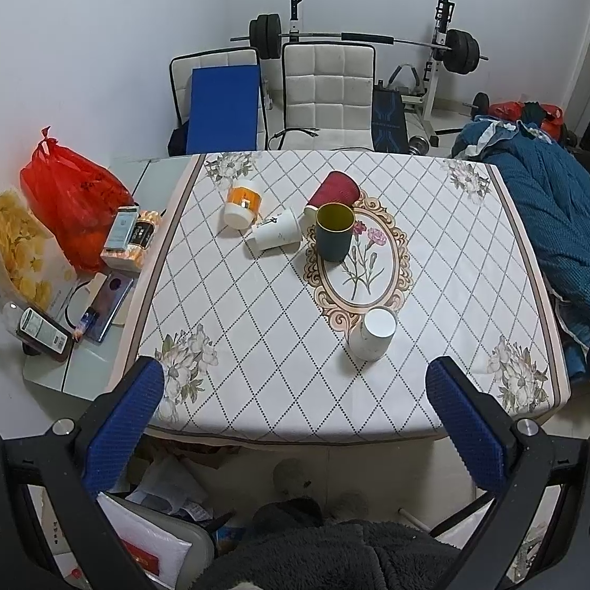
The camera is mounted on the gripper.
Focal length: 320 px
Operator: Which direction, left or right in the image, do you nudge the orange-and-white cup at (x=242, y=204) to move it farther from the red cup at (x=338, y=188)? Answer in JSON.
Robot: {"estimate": "left"}
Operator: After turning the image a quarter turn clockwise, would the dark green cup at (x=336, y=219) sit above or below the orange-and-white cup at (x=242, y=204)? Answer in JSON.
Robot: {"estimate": "below"}
